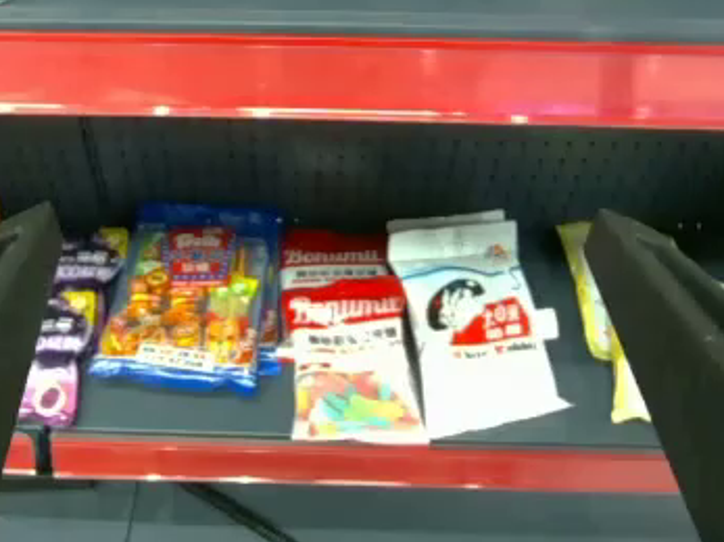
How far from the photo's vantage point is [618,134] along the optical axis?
0.761 m

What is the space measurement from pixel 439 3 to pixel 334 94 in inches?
3.01

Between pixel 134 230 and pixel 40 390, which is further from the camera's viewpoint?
pixel 134 230

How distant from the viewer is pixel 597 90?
354mm

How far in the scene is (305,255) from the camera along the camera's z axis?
2.504 feet

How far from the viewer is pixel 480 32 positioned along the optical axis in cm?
34.4

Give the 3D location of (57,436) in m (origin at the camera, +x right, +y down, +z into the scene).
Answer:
(-0.283, 0.155, 0.607)

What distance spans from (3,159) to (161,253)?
0.700ft

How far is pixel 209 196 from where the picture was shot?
776 millimetres

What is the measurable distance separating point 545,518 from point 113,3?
92.4 centimetres

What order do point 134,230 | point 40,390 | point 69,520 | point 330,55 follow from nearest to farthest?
1. point 330,55
2. point 40,390
3. point 134,230
4. point 69,520

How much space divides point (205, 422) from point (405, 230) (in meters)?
0.288

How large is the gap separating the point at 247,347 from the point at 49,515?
1.658 ft

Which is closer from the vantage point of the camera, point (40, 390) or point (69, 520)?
point (40, 390)

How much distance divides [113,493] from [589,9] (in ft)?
2.904

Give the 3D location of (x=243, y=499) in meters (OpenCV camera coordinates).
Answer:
(-0.173, 0.328, 0.972)

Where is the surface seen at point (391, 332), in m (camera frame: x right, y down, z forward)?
(0.025, 0.060, 0.668)

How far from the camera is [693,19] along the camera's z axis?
36.0cm

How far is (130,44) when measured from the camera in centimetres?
32.4

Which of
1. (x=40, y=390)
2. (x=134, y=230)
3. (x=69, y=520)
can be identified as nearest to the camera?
(x=40, y=390)

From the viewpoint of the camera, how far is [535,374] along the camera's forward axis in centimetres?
68.2

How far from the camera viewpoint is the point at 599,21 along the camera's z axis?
0.352m

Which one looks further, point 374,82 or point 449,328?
point 449,328
